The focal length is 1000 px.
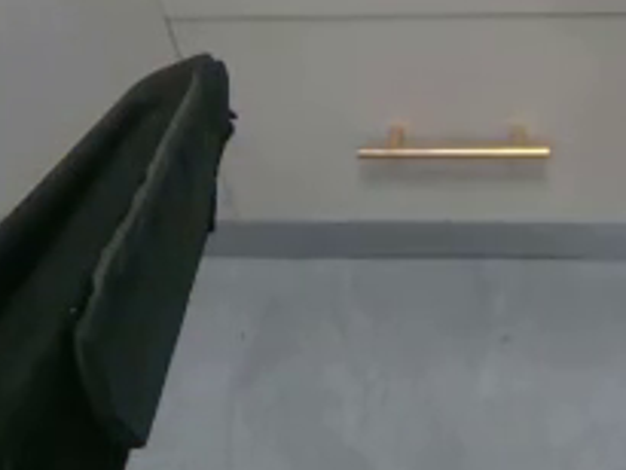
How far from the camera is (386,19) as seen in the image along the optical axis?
708 mm

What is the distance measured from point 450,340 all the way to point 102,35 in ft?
1.275

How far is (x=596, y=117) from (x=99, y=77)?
1.262ft

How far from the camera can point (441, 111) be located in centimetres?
76.8

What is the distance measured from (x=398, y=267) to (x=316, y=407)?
0.157 meters

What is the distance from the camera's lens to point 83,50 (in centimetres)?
79.4

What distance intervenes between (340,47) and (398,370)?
31.0cm

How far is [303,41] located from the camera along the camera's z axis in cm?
74.0

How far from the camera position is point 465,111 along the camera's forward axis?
763 millimetres

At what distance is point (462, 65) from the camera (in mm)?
727

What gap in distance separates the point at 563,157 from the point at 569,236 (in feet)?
0.492

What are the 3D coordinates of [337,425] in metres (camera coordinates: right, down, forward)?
(0.025, 0.159, 0.883)

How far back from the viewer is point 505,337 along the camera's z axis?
0.890m

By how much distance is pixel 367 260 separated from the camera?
3.239 feet

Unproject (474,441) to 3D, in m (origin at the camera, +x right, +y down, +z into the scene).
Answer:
(0.135, 0.169, 0.839)

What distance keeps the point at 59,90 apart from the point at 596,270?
1.591 feet

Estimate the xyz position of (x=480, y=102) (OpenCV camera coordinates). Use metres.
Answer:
(0.127, -0.101, 0.751)

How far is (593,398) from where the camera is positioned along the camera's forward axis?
83.2cm
